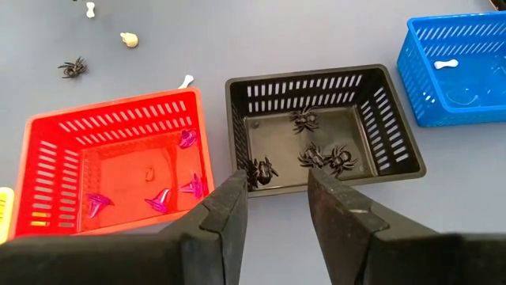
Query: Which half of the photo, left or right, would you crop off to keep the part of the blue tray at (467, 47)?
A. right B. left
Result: B
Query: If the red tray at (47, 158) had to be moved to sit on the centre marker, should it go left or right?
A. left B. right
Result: B
